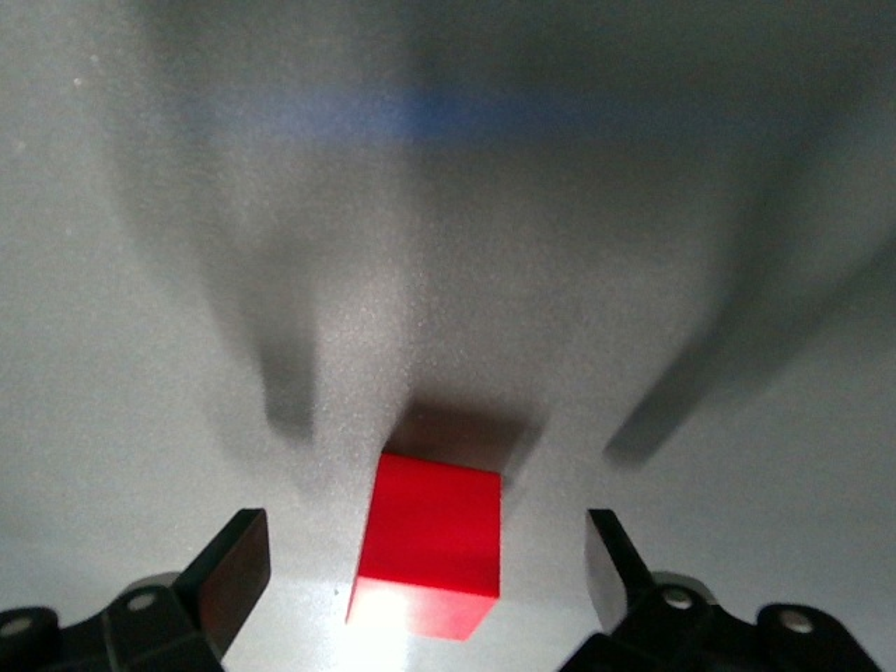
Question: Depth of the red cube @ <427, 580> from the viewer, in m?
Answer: 0.128 meters

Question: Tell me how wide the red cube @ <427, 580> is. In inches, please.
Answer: 1.3 inches

